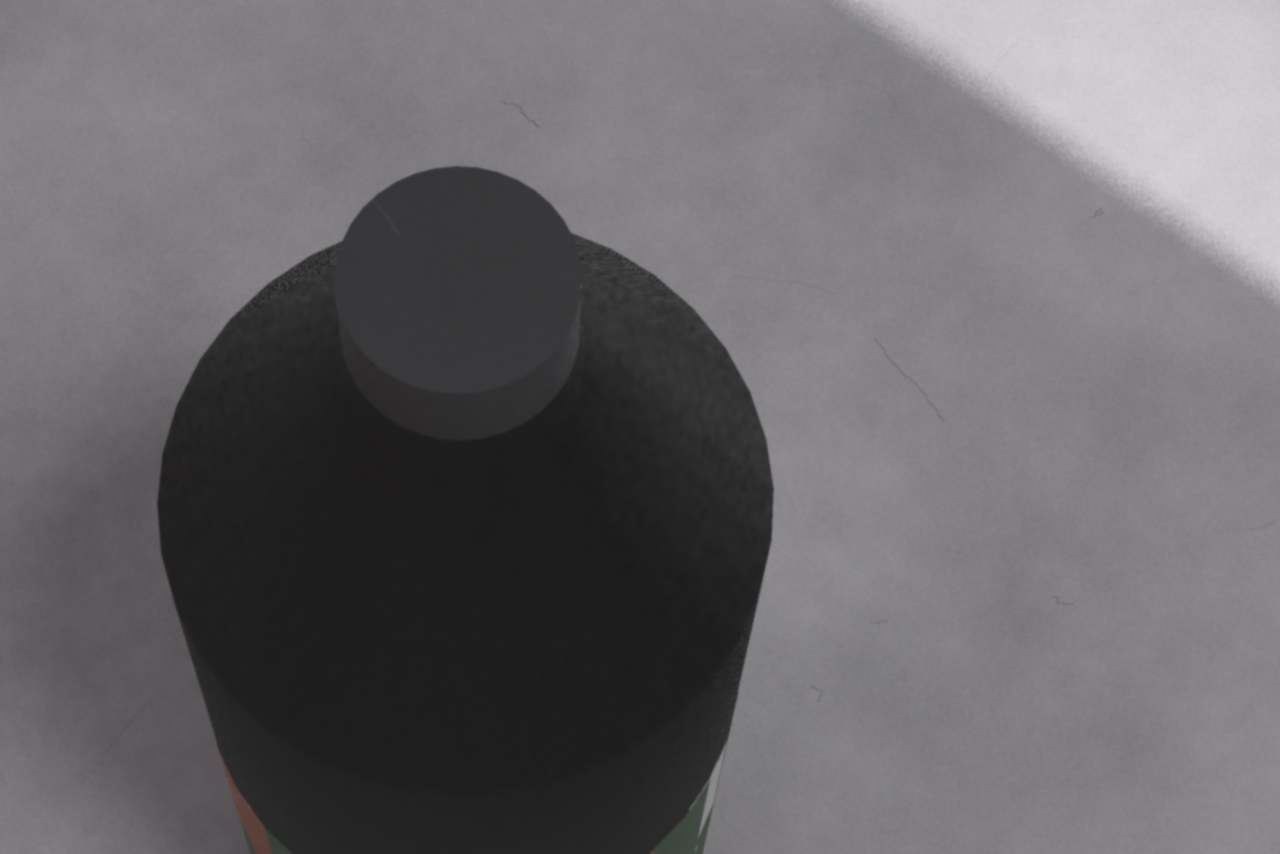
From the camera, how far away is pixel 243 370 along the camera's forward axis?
0.46 metres

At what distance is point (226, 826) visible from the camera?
70.0 centimetres

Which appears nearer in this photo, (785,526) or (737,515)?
(737,515)

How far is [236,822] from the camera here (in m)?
0.70

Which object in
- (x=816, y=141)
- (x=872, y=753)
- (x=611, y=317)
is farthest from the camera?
(x=816, y=141)

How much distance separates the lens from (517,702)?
455 mm

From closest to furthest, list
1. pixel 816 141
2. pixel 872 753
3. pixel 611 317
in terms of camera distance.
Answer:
pixel 611 317
pixel 872 753
pixel 816 141

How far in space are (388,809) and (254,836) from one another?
0.314ft

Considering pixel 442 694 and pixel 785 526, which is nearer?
pixel 442 694

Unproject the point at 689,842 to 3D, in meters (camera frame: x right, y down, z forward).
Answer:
(0.008, 0.071, 0.576)

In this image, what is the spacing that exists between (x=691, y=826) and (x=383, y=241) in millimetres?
182

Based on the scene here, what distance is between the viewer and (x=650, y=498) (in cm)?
44.9

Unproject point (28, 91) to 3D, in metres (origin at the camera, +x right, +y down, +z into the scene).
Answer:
(-0.138, -0.075, 0.759)

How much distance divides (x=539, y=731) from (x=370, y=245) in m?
0.08

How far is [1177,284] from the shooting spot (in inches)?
29.60

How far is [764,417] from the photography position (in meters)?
0.74

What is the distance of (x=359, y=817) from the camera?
48.8 cm

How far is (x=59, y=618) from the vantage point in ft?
2.35

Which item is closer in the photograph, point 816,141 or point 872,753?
point 872,753

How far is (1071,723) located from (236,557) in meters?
0.30

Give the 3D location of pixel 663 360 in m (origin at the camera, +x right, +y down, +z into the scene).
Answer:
(0.003, -0.009, 0.459)

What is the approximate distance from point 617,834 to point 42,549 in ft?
0.80

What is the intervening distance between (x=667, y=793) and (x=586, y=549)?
0.08 m
